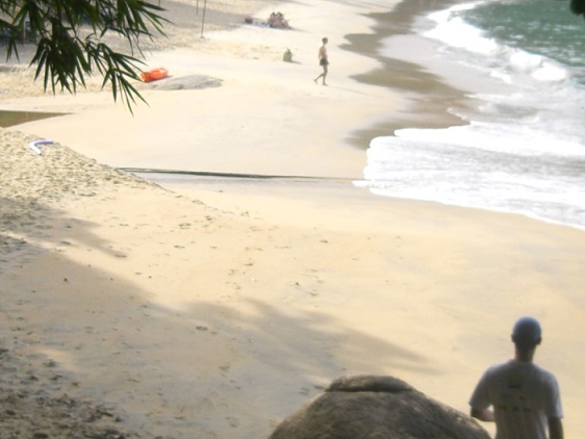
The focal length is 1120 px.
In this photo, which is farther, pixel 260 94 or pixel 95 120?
pixel 260 94

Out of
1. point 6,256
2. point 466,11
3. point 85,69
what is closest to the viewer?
point 85,69

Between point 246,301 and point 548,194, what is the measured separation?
6770 mm

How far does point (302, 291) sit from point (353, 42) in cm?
2964

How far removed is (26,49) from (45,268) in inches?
829

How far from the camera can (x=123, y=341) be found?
7.59 m

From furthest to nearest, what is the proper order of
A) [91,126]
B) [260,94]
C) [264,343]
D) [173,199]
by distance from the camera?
1. [260,94]
2. [91,126]
3. [173,199]
4. [264,343]

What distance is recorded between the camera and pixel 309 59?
3062cm

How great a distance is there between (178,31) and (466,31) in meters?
15.1

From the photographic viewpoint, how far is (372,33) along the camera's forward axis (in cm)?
4195

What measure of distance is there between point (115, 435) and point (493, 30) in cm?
4286

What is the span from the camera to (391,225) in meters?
12.2

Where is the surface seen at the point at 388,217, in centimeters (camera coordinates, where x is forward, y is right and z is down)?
(1260, 108, -2)

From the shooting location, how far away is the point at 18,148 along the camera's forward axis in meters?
14.1

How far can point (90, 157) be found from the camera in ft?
48.8

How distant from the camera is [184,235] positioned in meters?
10.6

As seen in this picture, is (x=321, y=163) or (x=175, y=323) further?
(x=321, y=163)

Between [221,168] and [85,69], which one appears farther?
[221,168]

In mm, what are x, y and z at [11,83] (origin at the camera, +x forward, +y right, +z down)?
(23322, -5905, -2855)

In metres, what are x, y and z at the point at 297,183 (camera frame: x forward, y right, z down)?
(14.58, 0.06, -0.47)

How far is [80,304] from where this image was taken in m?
8.28

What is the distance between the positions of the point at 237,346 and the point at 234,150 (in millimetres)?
9056

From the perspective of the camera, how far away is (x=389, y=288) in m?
9.67
